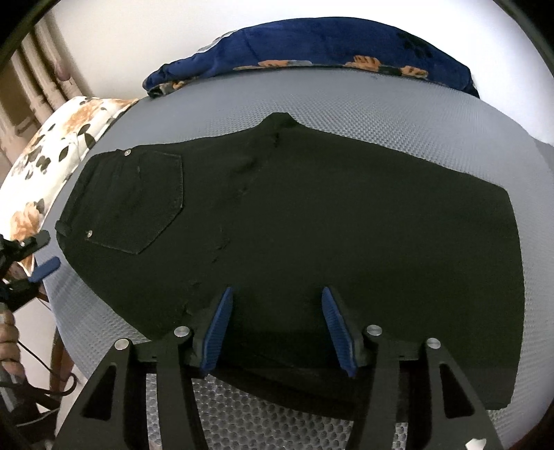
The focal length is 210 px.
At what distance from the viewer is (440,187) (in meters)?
0.138

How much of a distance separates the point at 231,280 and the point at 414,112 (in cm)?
30.6

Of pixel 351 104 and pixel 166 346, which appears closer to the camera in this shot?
pixel 166 346

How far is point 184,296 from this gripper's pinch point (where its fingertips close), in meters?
0.066

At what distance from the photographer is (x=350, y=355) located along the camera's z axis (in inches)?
2.54

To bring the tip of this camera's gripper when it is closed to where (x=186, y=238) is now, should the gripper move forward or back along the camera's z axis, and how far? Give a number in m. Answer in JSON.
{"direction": "forward", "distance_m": 0.031}

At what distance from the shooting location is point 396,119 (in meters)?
0.207

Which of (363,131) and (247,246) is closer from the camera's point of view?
(247,246)

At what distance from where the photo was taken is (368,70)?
0.964 ft

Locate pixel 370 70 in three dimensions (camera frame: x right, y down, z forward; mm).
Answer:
(184, -320, 293)

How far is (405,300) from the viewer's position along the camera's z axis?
105 mm

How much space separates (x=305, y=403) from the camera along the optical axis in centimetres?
8.9

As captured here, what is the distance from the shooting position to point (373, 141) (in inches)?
7.49

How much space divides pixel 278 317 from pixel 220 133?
23.2 cm

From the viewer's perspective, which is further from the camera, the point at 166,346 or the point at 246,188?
the point at 246,188

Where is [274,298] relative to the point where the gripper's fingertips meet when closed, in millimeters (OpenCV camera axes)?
(-2, 1, -9)

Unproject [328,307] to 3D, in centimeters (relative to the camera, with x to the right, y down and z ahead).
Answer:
(2.6, 3.6, 10.0)

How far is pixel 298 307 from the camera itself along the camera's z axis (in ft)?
0.378

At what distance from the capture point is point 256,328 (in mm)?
113

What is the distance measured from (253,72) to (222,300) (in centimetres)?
47.2

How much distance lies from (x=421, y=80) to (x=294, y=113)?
31.2 centimetres

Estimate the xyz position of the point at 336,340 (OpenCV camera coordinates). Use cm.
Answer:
(2.6, 4.6, 8.3)

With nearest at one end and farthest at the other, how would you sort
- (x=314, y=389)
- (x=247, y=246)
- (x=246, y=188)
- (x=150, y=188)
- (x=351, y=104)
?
(x=314, y=389) < (x=247, y=246) < (x=246, y=188) < (x=150, y=188) < (x=351, y=104)

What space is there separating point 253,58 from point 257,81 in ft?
0.248

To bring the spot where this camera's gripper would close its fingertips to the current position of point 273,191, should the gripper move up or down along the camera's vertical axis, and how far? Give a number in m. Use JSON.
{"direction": "up", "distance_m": 0.070}

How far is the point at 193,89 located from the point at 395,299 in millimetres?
548

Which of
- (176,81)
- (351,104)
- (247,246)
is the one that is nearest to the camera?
(247,246)
